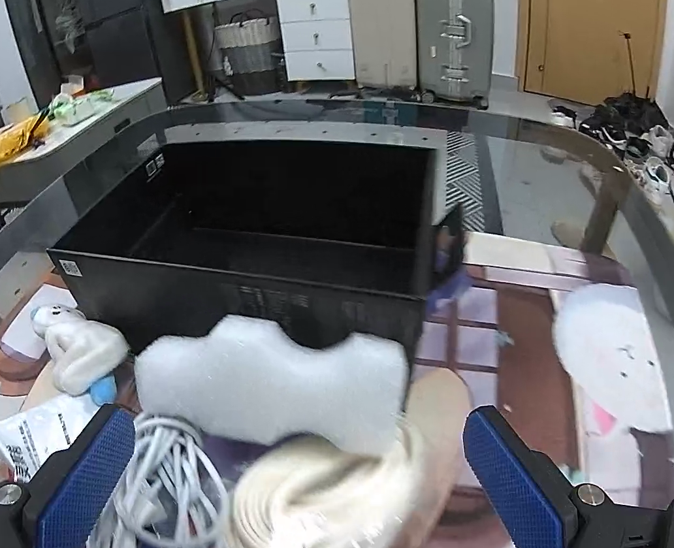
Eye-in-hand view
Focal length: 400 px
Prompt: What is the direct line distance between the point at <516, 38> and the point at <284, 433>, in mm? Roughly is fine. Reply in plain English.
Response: The point at <516, 38> and the point at <284, 433> sit about 2431 millimetres from each other.

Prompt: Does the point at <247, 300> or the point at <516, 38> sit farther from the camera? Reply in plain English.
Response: In terms of distance to the camera, between the point at <247, 300> and the point at <516, 38> the larger belongs to the point at <516, 38>.

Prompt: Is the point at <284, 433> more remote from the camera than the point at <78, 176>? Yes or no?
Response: no

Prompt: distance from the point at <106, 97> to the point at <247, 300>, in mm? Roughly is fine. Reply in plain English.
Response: Measured in 3D, the distance from the point at <106, 97> to the point at <247, 300> is 1312 millimetres.

